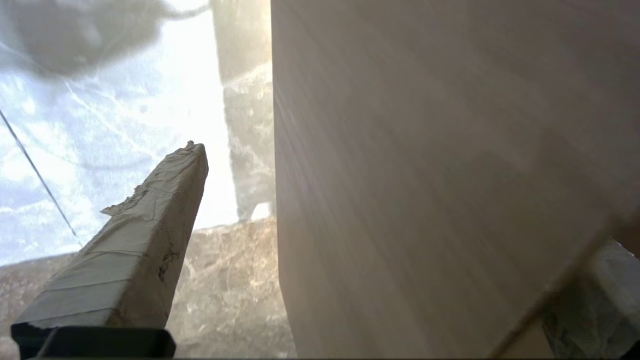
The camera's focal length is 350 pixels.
Operator: Estimate the true distance between the spot at <23, 240> and the spot at <122, 165>. Answer in mm.
Robot: 240mm.
Operator: At what distance from the camera does the spot at <122, 165> appear, in mm?
Robot: 586mm.
Operator: In three-dimensional space, how far apart are the spot at <243, 309> and the spot at <35, 21>, in mm?
Robot: 499mm.
Operator: Kindly provide the distance between the spot at <8, 12> and the spot at <40, 95>. Answer in mm.
Robot: 107mm.
Operator: Hey, which is nearer the camera, the spot at <8, 12> or the spot at <243, 309>?
Robot: The spot at <8, 12>.
Operator: Please tell me whether the spot at <43, 275> or the spot at <40, 95> is farther from the camera.
Robot: The spot at <43, 275>.
Operator: depth from camera for the spot at <23, 240>
Answer in mm.
Robot: 618mm.
